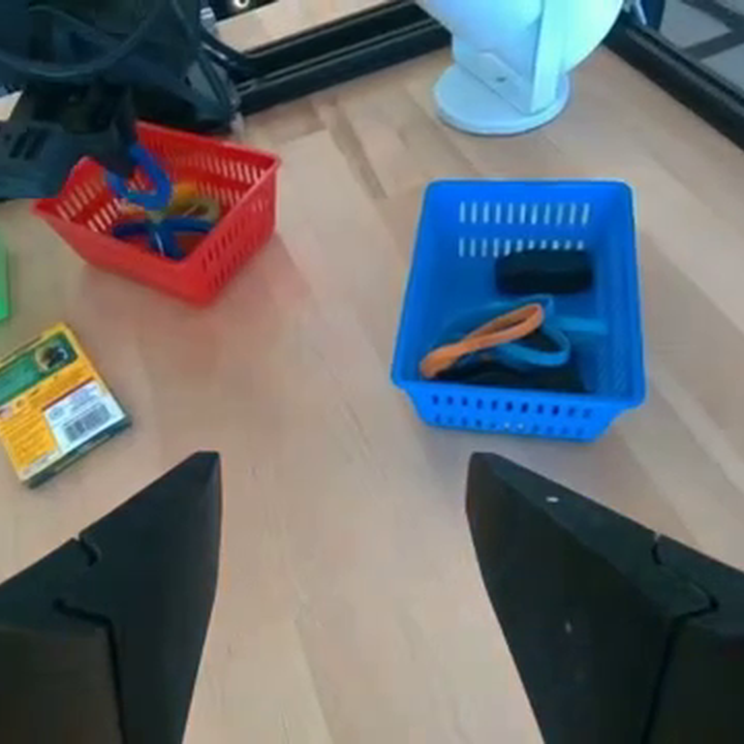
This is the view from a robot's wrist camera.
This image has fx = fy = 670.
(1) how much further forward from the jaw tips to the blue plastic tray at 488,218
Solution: 32.1 centimetres
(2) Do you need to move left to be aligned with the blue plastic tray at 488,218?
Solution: no
